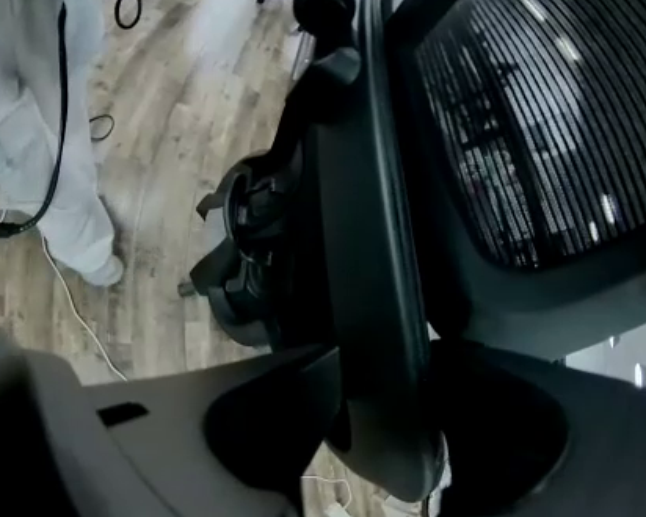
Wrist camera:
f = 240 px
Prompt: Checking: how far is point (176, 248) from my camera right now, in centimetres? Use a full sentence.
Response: From the lens, point (176, 248) is about 90.4 centimetres away.

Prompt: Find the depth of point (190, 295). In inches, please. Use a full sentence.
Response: The range from the camera to point (190, 295) is 35.7 inches.

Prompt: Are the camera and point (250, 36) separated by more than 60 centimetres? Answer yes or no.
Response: yes

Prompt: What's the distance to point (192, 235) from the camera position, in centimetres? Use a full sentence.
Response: Point (192, 235) sits 94.3 centimetres from the camera.

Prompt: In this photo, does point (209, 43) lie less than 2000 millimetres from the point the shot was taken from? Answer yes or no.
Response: yes

